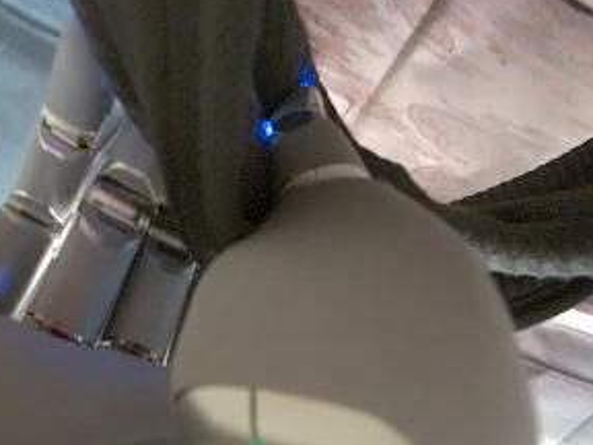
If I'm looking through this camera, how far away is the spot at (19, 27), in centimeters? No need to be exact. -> 35 cm
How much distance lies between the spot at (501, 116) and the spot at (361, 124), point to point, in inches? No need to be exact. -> 5 in
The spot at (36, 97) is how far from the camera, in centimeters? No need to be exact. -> 36 cm
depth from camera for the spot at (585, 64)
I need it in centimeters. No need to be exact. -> 46 cm
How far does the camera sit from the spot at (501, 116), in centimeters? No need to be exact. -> 46 cm
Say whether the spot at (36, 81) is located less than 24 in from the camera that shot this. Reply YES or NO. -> YES
